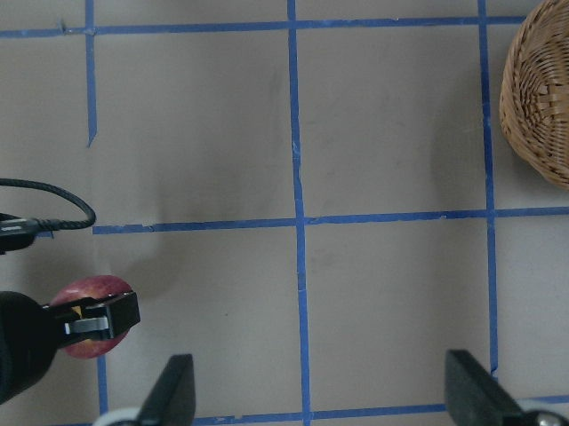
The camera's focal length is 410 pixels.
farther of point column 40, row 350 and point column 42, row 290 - point column 42, row 290
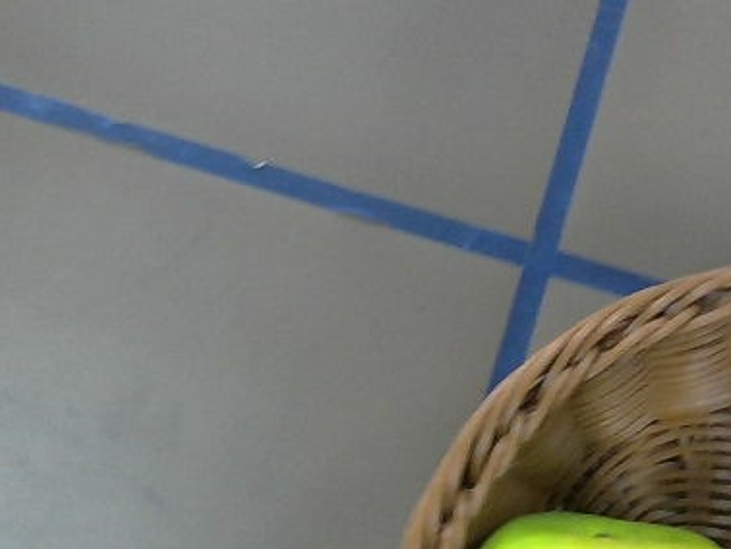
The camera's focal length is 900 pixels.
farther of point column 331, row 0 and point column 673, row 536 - point column 331, row 0
